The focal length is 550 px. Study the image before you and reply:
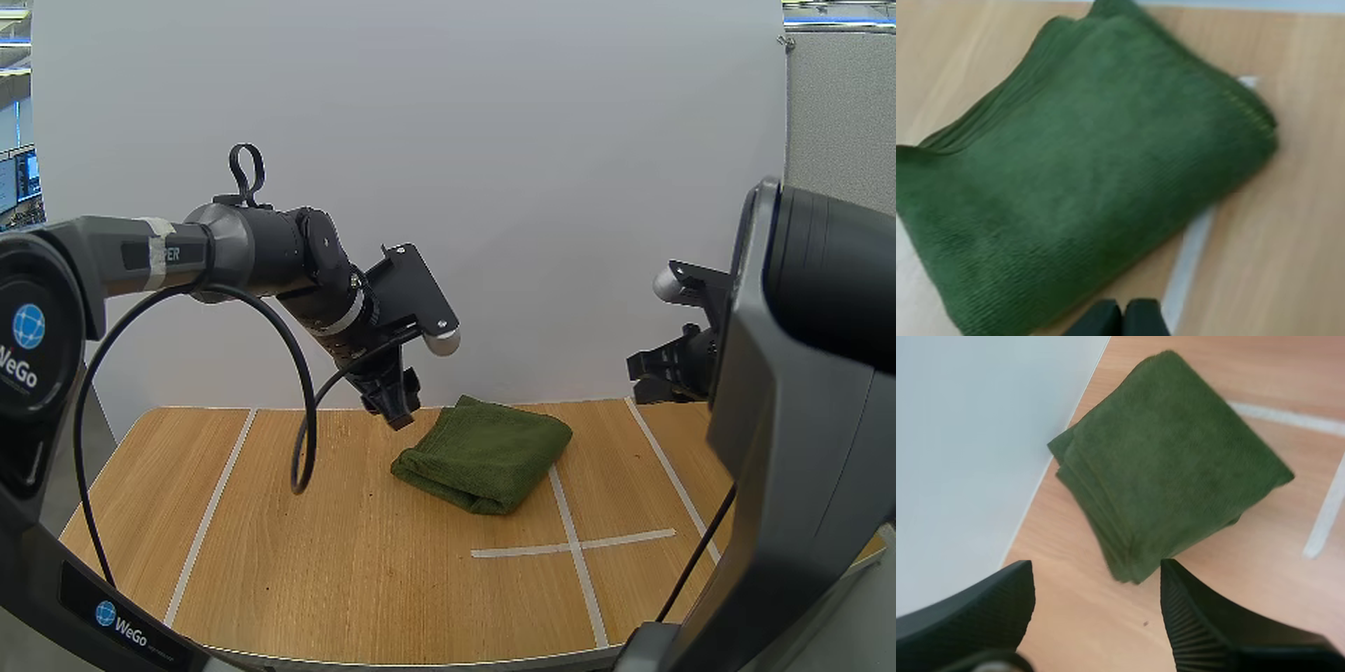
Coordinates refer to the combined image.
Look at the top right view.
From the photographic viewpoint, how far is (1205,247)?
0.30 meters

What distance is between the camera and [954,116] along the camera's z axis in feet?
1.39

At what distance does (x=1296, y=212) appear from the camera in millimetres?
288

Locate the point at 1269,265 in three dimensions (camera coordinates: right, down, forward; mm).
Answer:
(79, 51, 281)

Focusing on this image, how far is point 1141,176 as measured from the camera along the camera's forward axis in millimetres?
306

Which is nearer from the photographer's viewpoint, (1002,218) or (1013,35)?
(1002,218)

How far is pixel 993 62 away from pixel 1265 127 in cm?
23.4

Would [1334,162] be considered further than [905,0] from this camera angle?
No

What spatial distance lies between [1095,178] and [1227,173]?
0.252 feet

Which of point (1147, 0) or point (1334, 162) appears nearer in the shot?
point (1334, 162)

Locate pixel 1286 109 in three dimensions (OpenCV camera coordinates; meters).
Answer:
(0.101, -0.036, 0.322)

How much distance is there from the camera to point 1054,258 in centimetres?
29.9

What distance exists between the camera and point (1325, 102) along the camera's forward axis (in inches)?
12.38

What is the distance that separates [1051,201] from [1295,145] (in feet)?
0.48

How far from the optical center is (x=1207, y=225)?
0.30 meters

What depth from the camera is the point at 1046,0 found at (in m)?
0.45

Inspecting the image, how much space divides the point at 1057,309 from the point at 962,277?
0.184 feet

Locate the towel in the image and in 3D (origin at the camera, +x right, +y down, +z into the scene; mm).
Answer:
(1078, 164), at (-24, -2, 332)
